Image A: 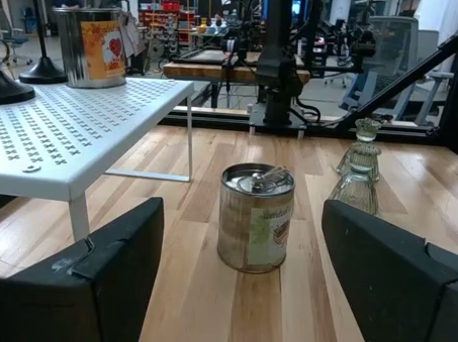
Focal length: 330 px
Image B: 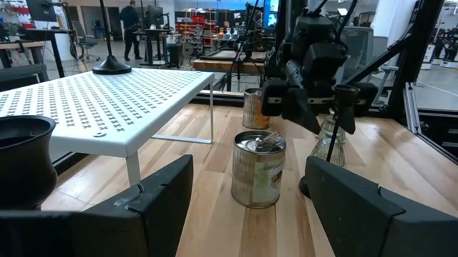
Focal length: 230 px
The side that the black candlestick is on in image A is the left.
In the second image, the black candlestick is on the left.
